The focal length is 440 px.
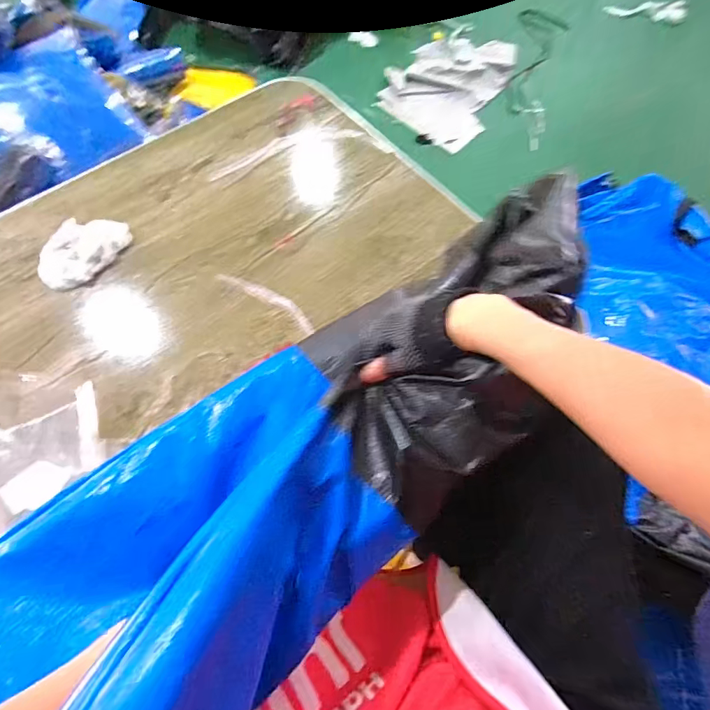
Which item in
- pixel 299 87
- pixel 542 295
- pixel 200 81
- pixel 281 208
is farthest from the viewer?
pixel 200 81

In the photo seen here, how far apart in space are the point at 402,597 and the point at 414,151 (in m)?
1.192

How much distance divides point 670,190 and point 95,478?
1.255 meters

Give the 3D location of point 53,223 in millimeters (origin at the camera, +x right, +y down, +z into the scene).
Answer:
(-370, -161, 537)

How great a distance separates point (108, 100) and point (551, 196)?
78.0 cm

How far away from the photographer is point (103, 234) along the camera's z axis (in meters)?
0.527

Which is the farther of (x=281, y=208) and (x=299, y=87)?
(x=299, y=87)

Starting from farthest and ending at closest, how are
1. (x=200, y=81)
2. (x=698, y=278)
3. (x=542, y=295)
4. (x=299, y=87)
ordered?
(x=200, y=81) > (x=698, y=278) > (x=299, y=87) > (x=542, y=295)

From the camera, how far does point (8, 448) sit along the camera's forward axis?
1.414 feet

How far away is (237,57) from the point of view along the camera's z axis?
1298mm

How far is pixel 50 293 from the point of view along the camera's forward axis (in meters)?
0.501

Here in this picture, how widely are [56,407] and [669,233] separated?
125.7 centimetres

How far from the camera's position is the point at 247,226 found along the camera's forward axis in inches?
21.94

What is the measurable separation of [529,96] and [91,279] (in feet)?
4.731

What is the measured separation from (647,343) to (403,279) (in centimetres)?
65.9

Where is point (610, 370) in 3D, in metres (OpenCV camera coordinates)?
(0.167, 0.010, 0.286)

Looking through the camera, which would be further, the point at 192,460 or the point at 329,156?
the point at 329,156

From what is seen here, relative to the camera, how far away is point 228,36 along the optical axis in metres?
1.326

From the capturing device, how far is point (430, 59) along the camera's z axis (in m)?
1.412

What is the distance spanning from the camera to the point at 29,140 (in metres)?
0.660

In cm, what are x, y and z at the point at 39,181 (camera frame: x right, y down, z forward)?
(-49.3, -27.1, 68.4)

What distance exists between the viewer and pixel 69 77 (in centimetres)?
73.8

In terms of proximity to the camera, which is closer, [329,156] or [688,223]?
[329,156]
